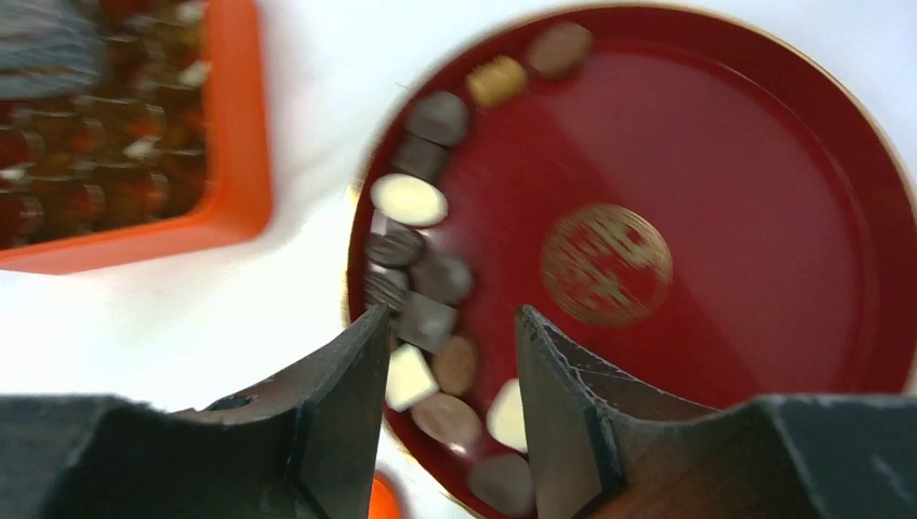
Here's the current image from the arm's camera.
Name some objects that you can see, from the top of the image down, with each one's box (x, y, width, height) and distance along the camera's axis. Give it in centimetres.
1. orange box: [0, 0, 273, 274]; 26.5 cm
2. red round tray: [364, 5, 553, 512]; 26.6 cm
3. brown chocolate: [527, 22, 66, 58]; 27.3 cm
4. gold candy: [466, 55, 61, 54]; 28.0 cm
5. brown chocolate: [406, 91, 63, 56]; 27.5 cm
6. brown chocolate: [393, 134, 57, 50]; 27.7 cm
7. white chocolate: [371, 173, 77, 54]; 27.4 cm
8. brown chocolate: [366, 229, 60, 39]; 27.3 cm
9. brown chocolate: [411, 253, 63, 52]; 26.1 cm
10. brown chocolate: [364, 271, 43, 43]; 27.1 cm
11. brown chocolate: [398, 292, 59, 62]; 26.1 cm
12. brown chocolate: [431, 335, 47, 61]; 25.8 cm
13. brown chocolate: [411, 392, 71, 61]; 25.3 cm
14. brown chocolate: [467, 454, 68, 63]; 24.4 cm

